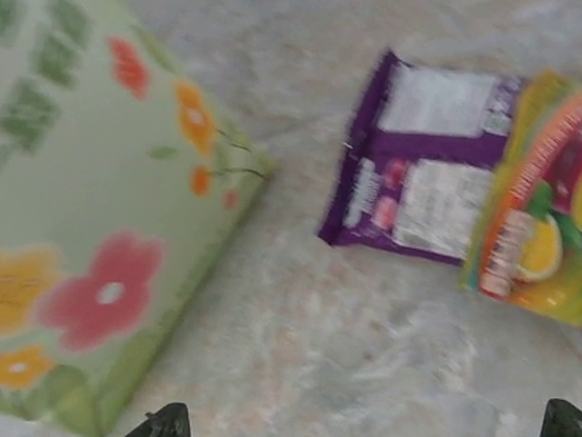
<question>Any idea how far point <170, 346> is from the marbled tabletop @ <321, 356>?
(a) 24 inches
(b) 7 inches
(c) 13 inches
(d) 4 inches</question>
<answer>d</answer>
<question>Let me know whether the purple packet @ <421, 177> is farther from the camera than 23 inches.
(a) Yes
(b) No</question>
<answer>b</answer>
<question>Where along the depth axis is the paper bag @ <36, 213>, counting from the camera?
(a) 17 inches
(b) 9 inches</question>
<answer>b</answer>
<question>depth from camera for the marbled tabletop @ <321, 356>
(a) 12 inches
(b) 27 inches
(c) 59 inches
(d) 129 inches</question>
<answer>a</answer>
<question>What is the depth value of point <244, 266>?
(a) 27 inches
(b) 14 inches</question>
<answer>b</answer>
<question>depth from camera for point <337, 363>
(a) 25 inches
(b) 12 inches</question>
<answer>b</answer>
